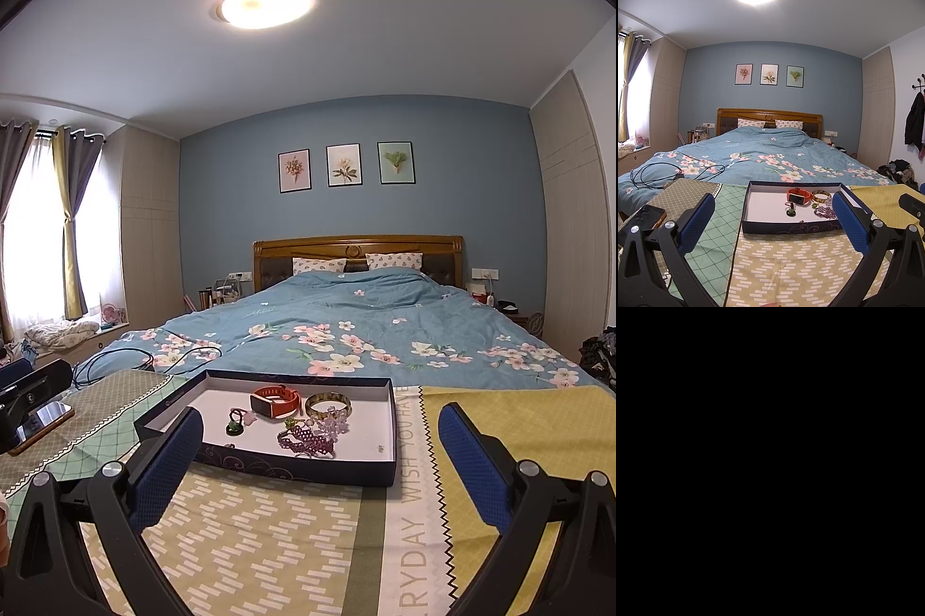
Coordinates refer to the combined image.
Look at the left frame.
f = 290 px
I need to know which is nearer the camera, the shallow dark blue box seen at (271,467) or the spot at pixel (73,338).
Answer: The shallow dark blue box seen at (271,467) is in front.
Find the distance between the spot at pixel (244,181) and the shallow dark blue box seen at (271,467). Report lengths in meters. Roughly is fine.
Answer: Around 2.76 meters.
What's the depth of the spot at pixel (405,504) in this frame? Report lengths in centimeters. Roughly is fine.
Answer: 20 centimeters or so.
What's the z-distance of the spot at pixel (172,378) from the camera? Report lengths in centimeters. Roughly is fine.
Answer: Maybe 49 centimeters.
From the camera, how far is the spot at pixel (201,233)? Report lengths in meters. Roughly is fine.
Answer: Looks like 2.81 meters.
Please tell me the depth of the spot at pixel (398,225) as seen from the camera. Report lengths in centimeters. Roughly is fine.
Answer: I'd estimate 226 centimeters.
